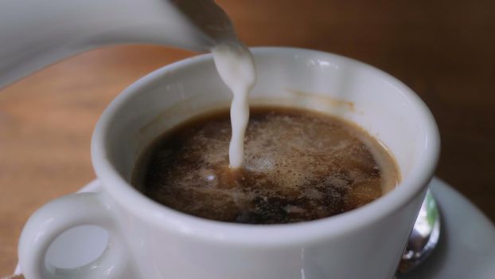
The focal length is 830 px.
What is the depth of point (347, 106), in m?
0.250
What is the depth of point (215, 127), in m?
0.255
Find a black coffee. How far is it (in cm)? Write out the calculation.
Position in the image: (271, 169)
Edge pixels: (135, 171), (395, 167)
Size in pixels = √((395 − 135)² + (171 − 167)²) = 260 px
Actual size ≈ 7.3 cm
Distance from the camera = focal length × actual size / size in pixels = 830 × 7.3 / 260 = 23.3 cm
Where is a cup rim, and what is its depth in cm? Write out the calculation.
Position in the image: (263, 231)
Edge pixels: (96, 174), (433, 174)
Size in pixels = 433 − 96 = 337 px
Actual size ≈ 7.6 cm
Distance from the camera = focal length × actual size / size in pixels = 830 × 7.6 / 337 = 18.7 cm
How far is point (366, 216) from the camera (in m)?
0.183
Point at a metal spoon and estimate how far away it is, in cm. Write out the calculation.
Position in the image: (422, 236)
Edge pixels: (405, 273), (434, 198)
Size in pixels = √((434 − 405)² + (273 − 198)²) = 80 px
Actual size ≈ 2.4 cm
Distance from the camera = focal length × actual size / size in pixels = 830 × 2.4 / 80 = 24.9 cm
